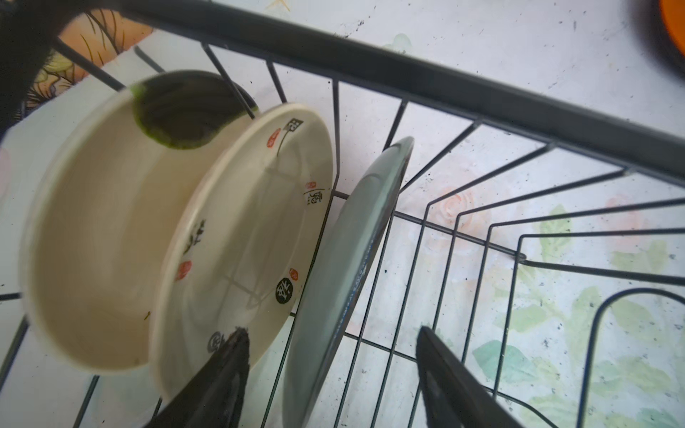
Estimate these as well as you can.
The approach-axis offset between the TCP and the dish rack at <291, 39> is 3 cm.
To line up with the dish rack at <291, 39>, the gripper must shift left.
